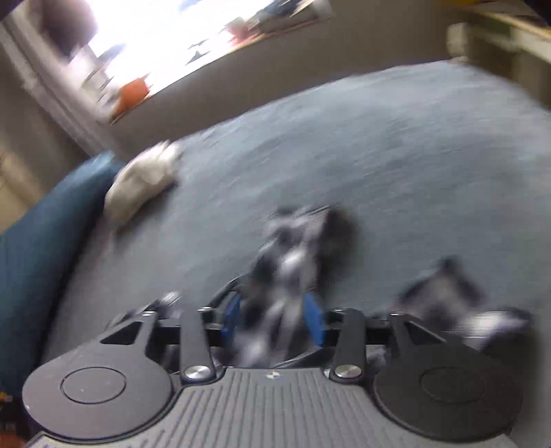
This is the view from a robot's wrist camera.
Which is closest to the camera between the surface at (428, 308) and the surface at (373, 213)?
Answer: the surface at (428, 308)
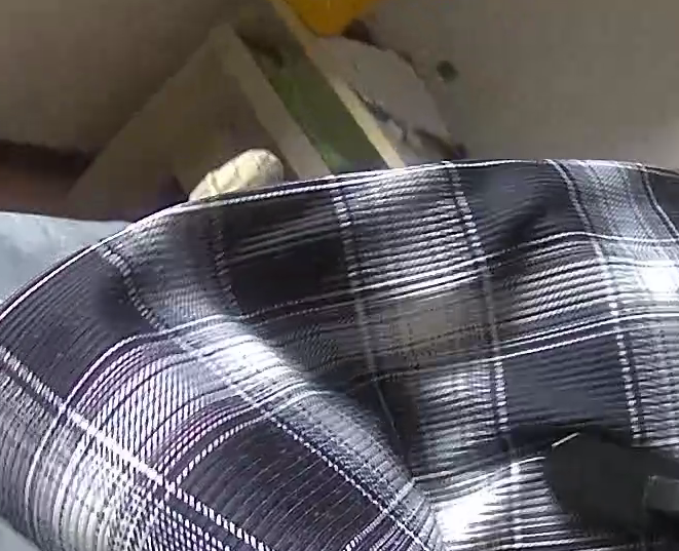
Which is closest to the camera between the surface at (505, 134) and the surface at (321, 136)?
Answer: the surface at (321, 136)
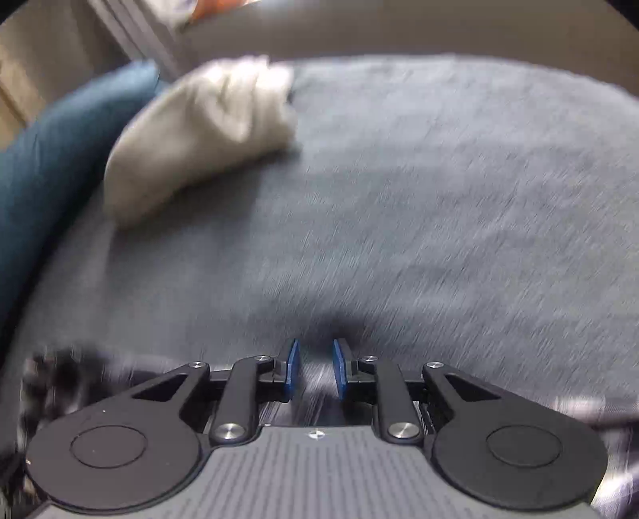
Which is closest to the camera between the surface at (411, 81) and the surface at (266, 116)?
Answer: the surface at (266, 116)
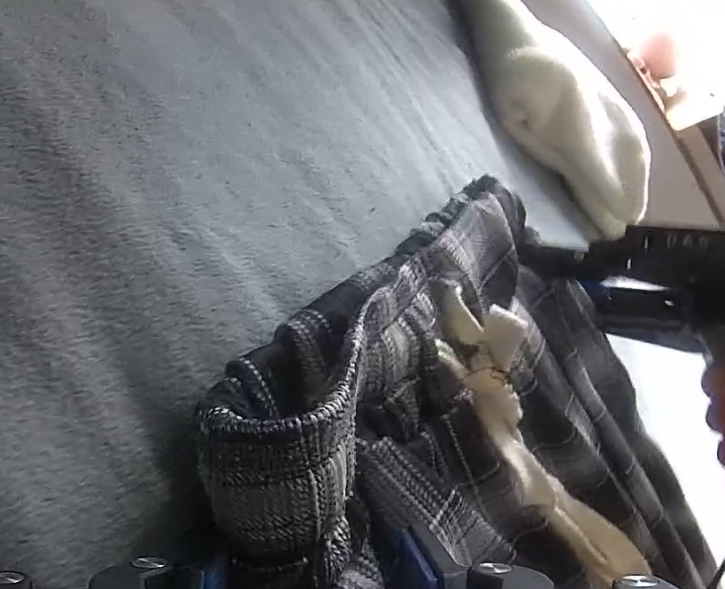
Which is closest to the camera between the surface at (17, 189) and the surface at (475, 368)?
Answer: the surface at (17, 189)
